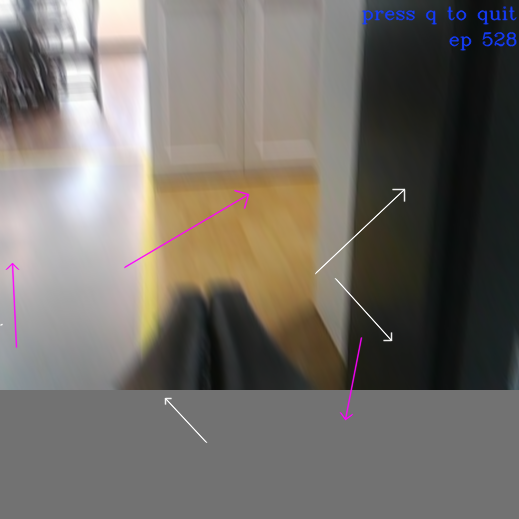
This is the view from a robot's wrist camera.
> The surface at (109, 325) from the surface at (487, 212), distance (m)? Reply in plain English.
The distance is about 1.67 meters.
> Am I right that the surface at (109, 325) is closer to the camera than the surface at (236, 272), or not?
yes
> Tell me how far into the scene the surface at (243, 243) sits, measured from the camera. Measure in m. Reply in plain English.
The camera is 2.58 meters from the surface at (243, 243).
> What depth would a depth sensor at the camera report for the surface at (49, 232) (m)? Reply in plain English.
2.45 meters or so.
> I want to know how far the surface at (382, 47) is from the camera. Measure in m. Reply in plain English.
Approximately 1.10 meters.
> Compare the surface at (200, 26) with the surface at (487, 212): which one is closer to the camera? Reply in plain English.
Pretty sure it's the surface at (487, 212).
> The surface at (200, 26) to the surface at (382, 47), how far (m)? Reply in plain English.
approx 1.66 meters
